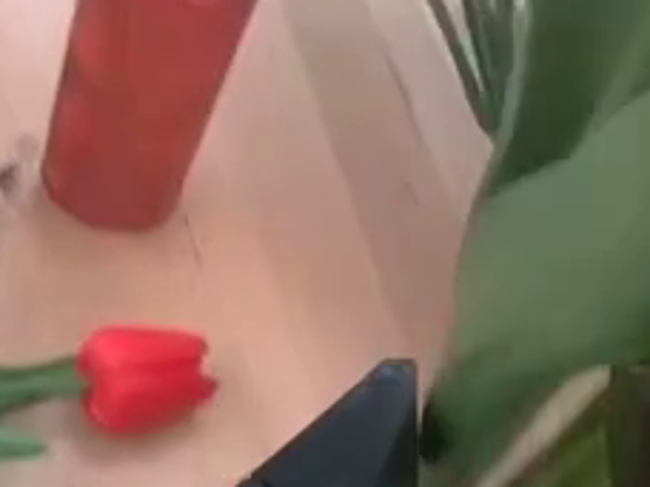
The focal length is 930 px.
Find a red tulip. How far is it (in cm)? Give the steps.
Location: (143, 374)
Edges: (82, 388), (203, 366)
Size in the image = sqrt((203 - 82)^2 + (388 - 366)^2) = 123 px
Physical size ≈ 3.7 cm
Depth = focal length * physical size / size in the image = 930 * 3.7 / 123 = 28.0 cm
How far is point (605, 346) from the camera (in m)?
0.096
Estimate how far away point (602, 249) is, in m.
0.095
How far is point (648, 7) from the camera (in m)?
0.107
